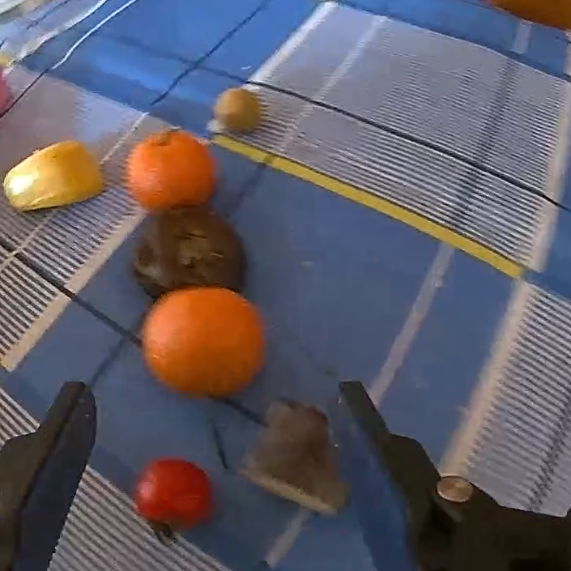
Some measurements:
1. Which is nearer in depth, the red fruit at (174, 493) or the dark fruit at (188, 245)?
red fruit
2. Quick check: the big orange at (202, 336) wider than 2 cm? Yes or no?
Yes
3. How far is the big orange at (202, 336) from where the picture was taken (centimetres)? No need to be exact.
16
